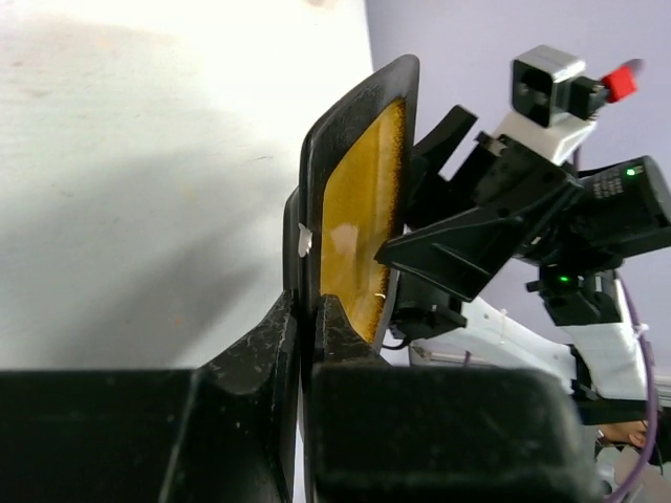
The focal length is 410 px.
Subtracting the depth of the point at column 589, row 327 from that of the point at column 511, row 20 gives 21.2 centimeters.
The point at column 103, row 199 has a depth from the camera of 24.9 centimeters.
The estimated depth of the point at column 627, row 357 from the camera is 43.2 centimeters.
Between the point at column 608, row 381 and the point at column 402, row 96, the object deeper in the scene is the point at column 608, row 381.
